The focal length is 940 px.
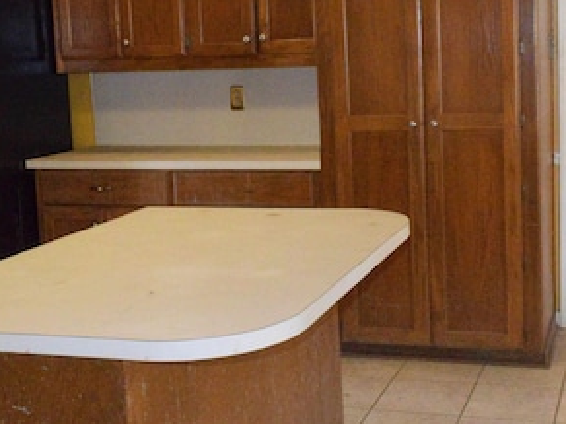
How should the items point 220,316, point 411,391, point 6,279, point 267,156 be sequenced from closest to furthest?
1. point 220,316
2. point 6,279
3. point 411,391
4. point 267,156

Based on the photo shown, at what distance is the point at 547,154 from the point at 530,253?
0.51 meters

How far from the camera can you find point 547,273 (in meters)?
3.97

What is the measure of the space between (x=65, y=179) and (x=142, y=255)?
235 centimetres

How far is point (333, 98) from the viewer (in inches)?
153

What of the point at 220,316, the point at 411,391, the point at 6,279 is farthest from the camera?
the point at 411,391

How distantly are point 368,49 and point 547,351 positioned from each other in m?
1.46

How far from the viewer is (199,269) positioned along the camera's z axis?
7.02 feet

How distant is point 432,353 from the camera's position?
394cm

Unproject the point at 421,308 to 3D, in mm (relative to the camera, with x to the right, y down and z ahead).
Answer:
(577, 402, 3908)

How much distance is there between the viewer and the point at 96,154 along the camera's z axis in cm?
474

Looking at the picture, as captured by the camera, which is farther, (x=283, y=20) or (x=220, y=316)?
(x=283, y=20)

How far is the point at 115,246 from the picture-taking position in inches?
97.8

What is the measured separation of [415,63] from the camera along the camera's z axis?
12.2 feet

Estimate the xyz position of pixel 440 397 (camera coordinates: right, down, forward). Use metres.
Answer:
(0.60, 0.70, 3.56)

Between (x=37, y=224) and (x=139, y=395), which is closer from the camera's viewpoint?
(x=139, y=395)

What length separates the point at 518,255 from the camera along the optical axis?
370cm

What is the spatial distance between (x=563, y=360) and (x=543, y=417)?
0.63 meters

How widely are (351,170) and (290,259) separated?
1.79 metres

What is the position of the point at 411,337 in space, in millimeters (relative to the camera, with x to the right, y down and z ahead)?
(541, 527, 3948)

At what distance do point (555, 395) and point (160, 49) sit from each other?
237 cm

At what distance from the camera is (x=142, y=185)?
14.5 feet

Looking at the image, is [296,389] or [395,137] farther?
[395,137]
